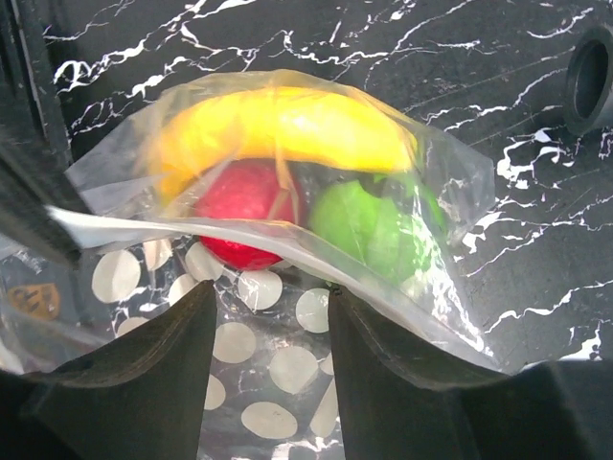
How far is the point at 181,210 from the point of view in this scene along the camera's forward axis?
0.756 feet

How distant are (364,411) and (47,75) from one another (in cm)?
39.7

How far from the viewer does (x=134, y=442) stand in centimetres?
6.2

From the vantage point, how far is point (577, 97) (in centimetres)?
24.7

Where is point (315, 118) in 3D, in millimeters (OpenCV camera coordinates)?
(4, -56, 209)

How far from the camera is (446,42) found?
0.299 meters

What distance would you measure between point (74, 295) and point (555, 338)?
1.157ft

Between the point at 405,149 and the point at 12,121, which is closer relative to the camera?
the point at 12,121

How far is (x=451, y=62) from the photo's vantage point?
0.974 ft

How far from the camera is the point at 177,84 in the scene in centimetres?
32.9

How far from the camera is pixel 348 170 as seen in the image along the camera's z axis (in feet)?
0.715

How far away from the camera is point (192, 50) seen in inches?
12.95

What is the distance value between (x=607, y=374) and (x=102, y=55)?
39.9 cm

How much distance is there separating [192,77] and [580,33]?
0.274m

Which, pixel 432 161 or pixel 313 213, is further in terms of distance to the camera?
pixel 432 161

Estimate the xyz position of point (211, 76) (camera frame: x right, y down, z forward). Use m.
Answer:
(-0.073, -0.117, 0.313)

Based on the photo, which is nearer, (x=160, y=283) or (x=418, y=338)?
(x=418, y=338)
